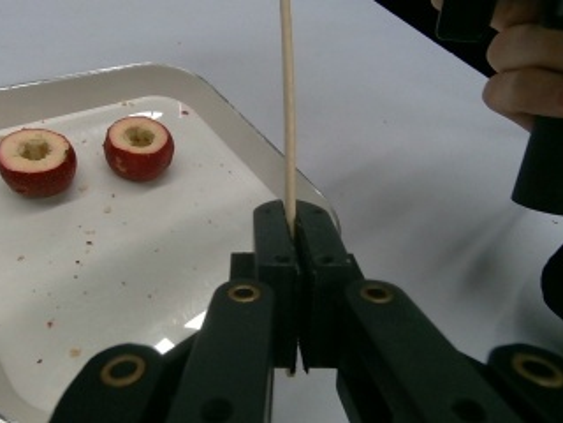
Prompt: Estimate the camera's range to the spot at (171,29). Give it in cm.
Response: 27.8 cm.

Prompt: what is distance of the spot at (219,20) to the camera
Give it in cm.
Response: Depth: 31.1 cm.

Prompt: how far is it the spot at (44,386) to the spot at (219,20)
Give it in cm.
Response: Roughly 29.2 cm.

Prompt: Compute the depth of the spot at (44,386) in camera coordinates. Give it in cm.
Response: Roughly 11.3 cm.

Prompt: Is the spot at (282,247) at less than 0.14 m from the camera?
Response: yes

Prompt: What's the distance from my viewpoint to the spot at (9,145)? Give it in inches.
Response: 5.6 in from the camera.

